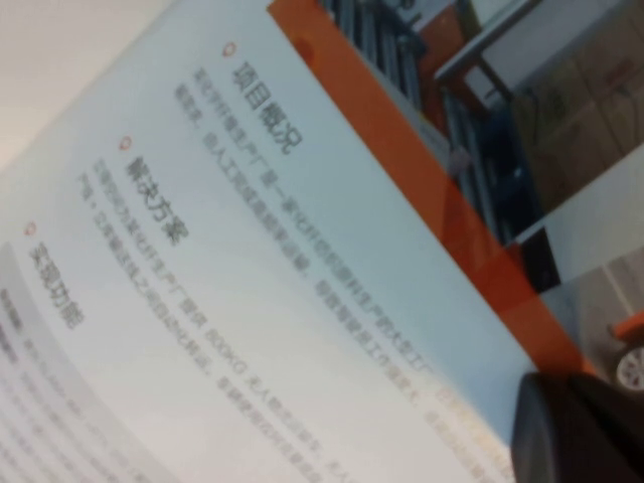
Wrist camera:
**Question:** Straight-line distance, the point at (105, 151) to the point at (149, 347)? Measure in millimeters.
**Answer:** Somewhere around 43 millimeters.

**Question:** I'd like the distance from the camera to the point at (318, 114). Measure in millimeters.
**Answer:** The depth is 119 millimeters.

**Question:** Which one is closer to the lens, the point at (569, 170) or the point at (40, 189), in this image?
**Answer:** Pretty sure it's the point at (569, 170).

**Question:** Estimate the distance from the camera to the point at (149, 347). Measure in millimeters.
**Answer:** 133 millimeters from the camera.

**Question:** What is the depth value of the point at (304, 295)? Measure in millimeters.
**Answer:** The camera is 126 millimeters from the point at (304, 295).

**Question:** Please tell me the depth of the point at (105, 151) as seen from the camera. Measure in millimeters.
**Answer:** Approximately 130 millimeters.

